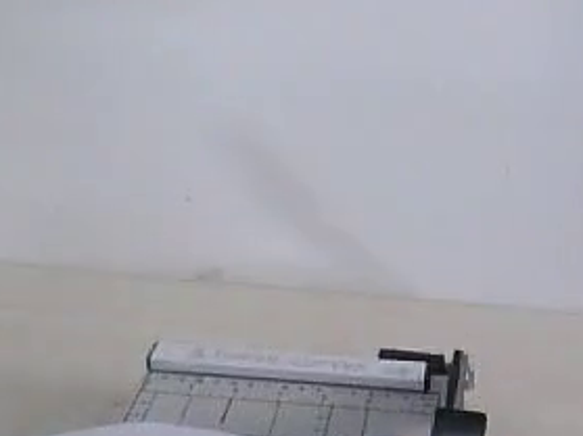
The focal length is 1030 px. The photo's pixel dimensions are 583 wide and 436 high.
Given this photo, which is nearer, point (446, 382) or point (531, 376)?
point (446, 382)

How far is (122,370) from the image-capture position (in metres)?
0.683

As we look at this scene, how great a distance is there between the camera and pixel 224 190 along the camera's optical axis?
0.732m

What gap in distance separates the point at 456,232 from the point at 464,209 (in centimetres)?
2.0

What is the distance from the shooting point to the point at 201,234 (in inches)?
29.70

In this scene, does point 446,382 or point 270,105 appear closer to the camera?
point 446,382

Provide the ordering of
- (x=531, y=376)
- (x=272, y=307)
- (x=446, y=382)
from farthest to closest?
(x=272, y=307) > (x=531, y=376) > (x=446, y=382)

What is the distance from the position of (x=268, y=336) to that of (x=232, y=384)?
0.109m

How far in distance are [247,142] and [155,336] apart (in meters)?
0.145

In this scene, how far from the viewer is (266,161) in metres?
0.712

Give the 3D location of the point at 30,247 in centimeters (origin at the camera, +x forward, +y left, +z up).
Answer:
(79.5, 19.0, -2.2)

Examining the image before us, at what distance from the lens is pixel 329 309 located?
0.736 meters

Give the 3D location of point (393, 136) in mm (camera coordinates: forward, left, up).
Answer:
(680, -68, 54)

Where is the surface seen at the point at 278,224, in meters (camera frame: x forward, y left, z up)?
(0.735, 0.009, -0.004)

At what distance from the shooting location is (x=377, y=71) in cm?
66.0

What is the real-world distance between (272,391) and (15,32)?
0.298 m

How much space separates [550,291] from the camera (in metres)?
0.711

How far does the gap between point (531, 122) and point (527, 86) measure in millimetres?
25

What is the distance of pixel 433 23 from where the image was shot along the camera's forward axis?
0.634m

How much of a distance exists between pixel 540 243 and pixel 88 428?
12.40 inches

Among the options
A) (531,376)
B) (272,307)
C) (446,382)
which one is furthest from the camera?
(272,307)

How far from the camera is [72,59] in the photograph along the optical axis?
2.321 feet
